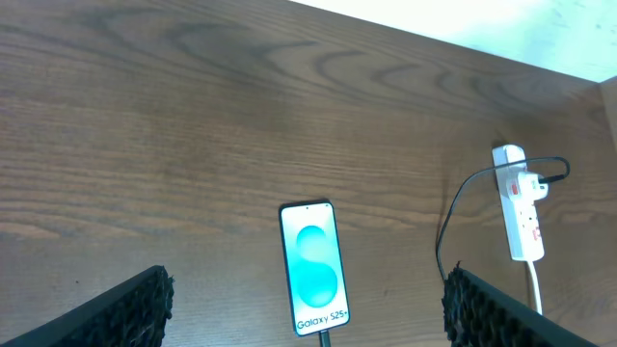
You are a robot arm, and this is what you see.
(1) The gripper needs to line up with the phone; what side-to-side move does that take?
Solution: right: 4 millimetres
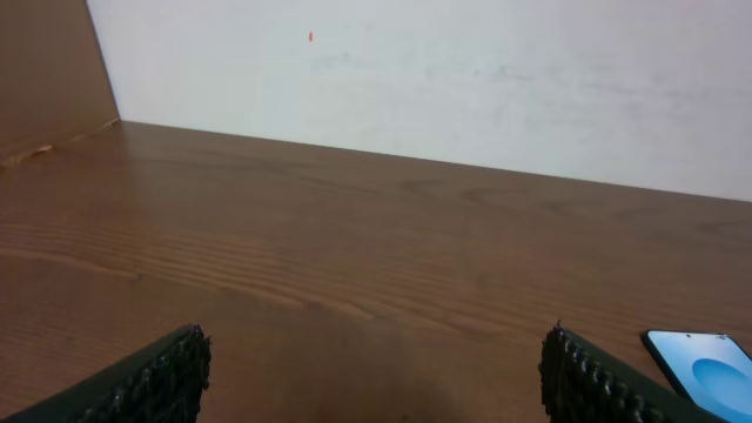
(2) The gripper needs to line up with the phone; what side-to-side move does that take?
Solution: right: 255 millimetres
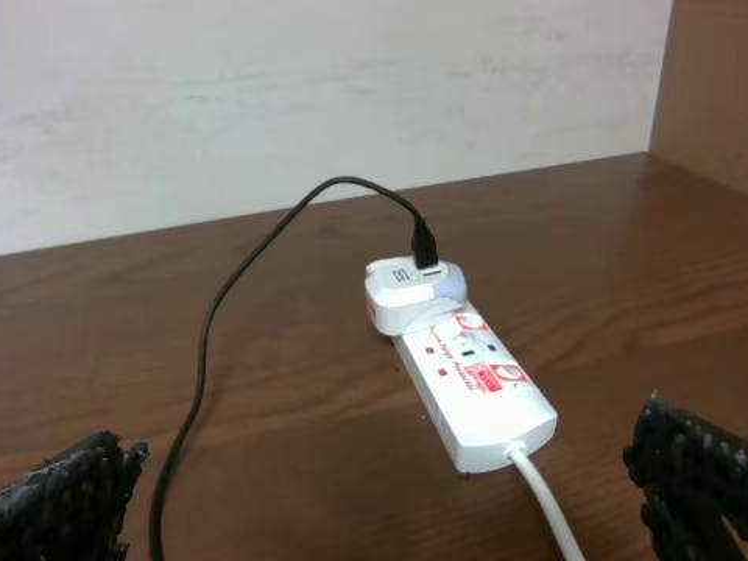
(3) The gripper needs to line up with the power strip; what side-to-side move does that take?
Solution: right: 75 millimetres
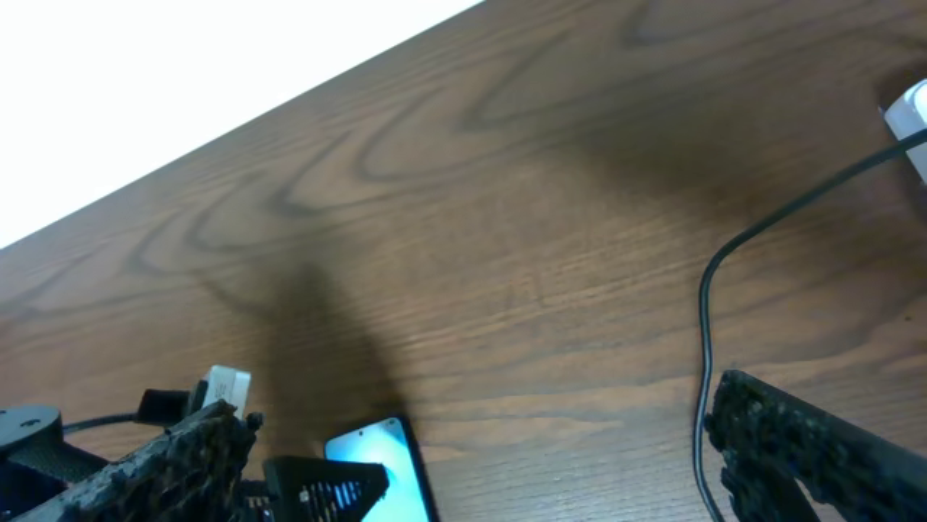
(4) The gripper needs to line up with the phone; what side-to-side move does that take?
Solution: left: 58 millimetres
